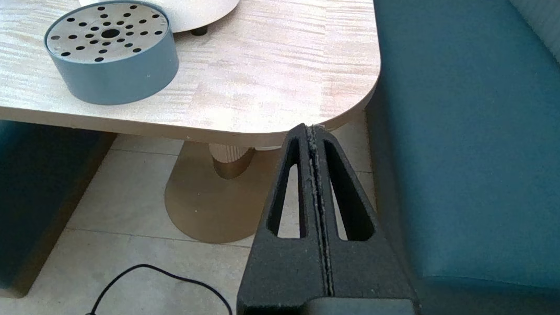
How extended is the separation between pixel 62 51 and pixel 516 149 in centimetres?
77.6

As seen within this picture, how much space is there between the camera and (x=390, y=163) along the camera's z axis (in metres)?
0.744

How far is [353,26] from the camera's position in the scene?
0.400 meters

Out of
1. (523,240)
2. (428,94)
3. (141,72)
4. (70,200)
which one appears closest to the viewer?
(141,72)

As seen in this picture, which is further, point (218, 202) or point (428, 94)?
point (218, 202)

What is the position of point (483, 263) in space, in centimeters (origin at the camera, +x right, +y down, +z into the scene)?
(32.6, 16.9, 53.6)

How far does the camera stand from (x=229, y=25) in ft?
1.390

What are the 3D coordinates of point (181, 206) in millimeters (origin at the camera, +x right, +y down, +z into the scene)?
(-329, 161, 1112)

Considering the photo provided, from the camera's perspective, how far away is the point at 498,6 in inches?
40.54

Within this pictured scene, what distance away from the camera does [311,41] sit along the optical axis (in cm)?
38.8

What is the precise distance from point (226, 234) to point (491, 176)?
730 mm

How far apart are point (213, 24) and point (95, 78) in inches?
7.10

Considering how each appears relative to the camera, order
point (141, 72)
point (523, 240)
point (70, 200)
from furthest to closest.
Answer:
point (70, 200), point (523, 240), point (141, 72)

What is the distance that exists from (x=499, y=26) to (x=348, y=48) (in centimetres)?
85.3

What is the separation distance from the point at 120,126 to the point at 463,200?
56.6cm

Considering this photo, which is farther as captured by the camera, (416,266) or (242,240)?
(242,240)

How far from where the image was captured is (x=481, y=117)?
0.728 meters

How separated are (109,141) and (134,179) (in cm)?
18.8

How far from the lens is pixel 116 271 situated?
3.265 feet

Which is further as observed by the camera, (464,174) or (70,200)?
(70,200)

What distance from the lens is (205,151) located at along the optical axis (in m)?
1.254

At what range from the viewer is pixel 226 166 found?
3.669 feet

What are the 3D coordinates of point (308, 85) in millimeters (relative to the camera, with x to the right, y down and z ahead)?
(29, -73, 341)
